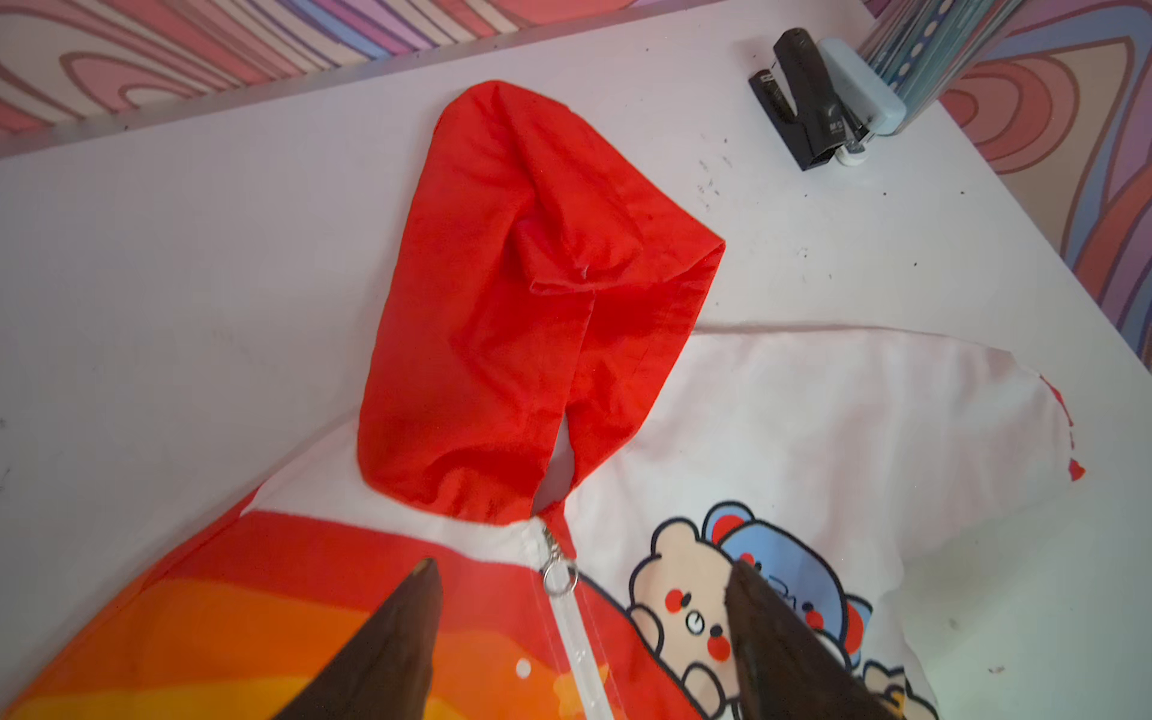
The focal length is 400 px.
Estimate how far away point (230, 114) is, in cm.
28.7
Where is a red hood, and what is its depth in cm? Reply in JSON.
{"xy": [558, 268], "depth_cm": 25.1}
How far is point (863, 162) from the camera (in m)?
0.373
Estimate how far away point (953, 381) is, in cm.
31.6
